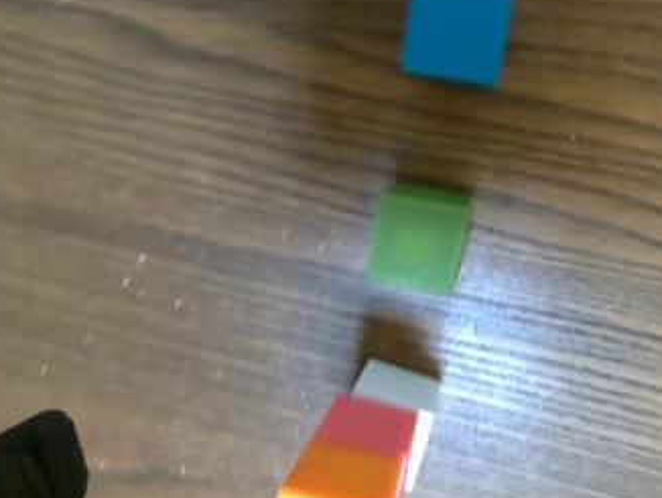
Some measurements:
1. If the small blue cube at pixel 461,5 were pushed a little toward the right edge of the frame, would it get farther from the centre?
yes
2. Putting the small blue cube at pixel 461,5 and the orange cube at pixel 340,492 in a lunchbox without changing their sideways order in the image, on which side does the small blue cube at pixel 461,5 end up: right or left?
right
